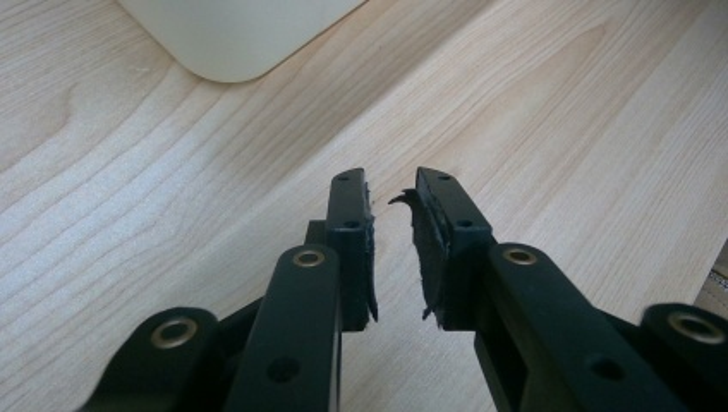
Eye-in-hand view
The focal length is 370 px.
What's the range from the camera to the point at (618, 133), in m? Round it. The camera is 0.20 metres from the point at (618, 133).
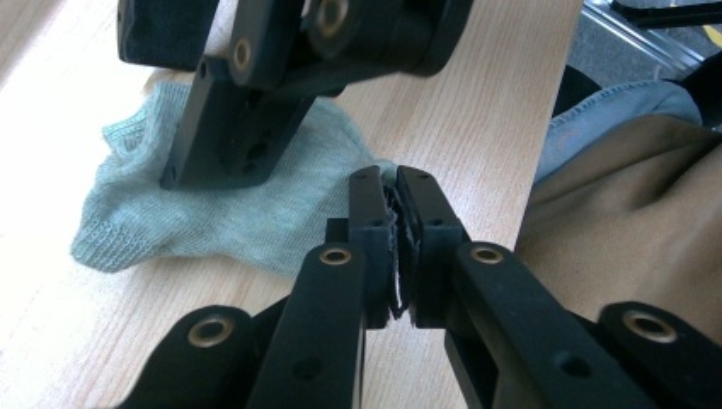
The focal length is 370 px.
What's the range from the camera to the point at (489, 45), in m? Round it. The camera is 0.15 metres from the point at (489, 45).
